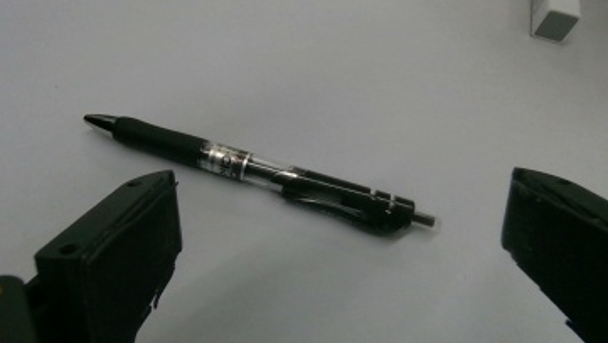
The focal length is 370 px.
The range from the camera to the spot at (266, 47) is 19.7 cm.
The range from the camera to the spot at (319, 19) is 21.5 cm.
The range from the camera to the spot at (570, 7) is 21.0 cm.
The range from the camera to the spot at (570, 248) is 7.1 cm.
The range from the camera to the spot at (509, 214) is 8.8 cm.
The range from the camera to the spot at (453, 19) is 22.7 cm.
